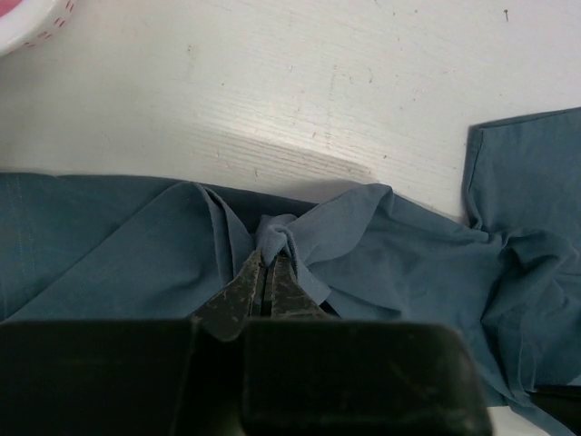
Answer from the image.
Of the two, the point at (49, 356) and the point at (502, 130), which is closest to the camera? The point at (49, 356)
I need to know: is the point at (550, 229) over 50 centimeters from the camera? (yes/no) No
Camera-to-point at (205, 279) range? 27 centimeters
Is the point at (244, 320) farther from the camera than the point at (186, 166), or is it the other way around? The point at (186, 166)
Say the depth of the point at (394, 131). 30 centimeters
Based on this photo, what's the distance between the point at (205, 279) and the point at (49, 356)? 24 centimeters
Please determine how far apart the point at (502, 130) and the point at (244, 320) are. 34 centimeters
